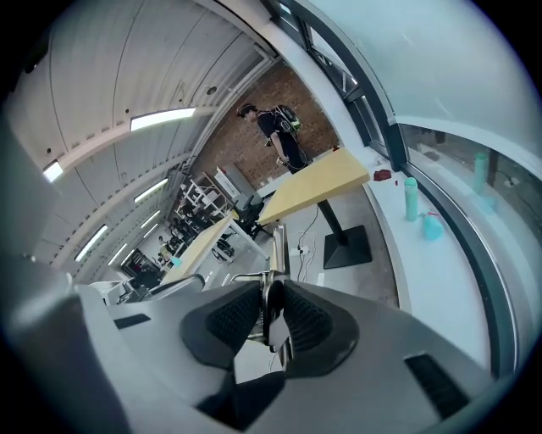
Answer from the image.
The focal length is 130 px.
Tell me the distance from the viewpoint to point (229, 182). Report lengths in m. Close to 2.884 metres.
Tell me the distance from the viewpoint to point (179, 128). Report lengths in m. Approximately 2.312 metres.
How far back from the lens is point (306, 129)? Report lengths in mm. The depth is 2475 millimetres.
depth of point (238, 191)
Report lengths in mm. I'd say 3072 millimetres.
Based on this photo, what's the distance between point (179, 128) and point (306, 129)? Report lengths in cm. Around 300.8 centimetres.
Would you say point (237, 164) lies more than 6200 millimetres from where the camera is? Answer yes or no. No.
